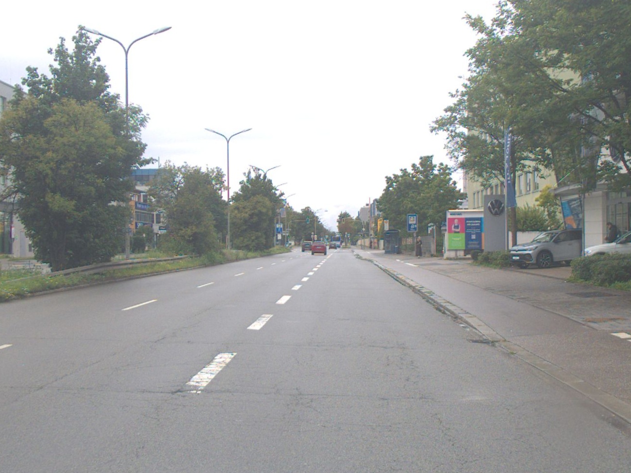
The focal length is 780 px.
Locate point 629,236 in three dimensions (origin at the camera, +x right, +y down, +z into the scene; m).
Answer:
(10.97, 0.00, 27.42)

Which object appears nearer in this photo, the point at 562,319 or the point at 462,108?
the point at 562,319

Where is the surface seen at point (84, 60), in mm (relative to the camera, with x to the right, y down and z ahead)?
(-8113, -5878, 27485)

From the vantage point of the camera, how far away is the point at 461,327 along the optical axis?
15.2 metres

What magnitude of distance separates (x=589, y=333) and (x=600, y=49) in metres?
6.32

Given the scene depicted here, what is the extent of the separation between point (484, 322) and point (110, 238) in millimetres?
17099

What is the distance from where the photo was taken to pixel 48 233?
25.3 meters

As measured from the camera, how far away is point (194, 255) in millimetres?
46295

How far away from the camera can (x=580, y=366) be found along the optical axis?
1006 centimetres

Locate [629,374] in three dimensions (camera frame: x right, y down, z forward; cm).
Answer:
(373, 157, 931)

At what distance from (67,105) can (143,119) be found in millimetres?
3585

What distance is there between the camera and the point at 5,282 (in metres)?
19.7

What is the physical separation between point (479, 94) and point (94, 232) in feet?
67.6

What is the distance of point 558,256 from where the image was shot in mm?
35705

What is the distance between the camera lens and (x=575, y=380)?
9044mm

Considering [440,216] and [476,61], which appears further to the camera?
[440,216]

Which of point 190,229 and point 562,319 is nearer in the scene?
point 562,319

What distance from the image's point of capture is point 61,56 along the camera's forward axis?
27.3 metres

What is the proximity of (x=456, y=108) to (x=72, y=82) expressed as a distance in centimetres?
2151

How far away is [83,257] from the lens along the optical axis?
27726mm

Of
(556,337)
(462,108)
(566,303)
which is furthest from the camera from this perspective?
(462,108)

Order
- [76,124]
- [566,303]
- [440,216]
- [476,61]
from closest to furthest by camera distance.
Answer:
[566,303] < [476,61] < [76,124] < [440,216]

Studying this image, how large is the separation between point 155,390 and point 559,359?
5.59 metres
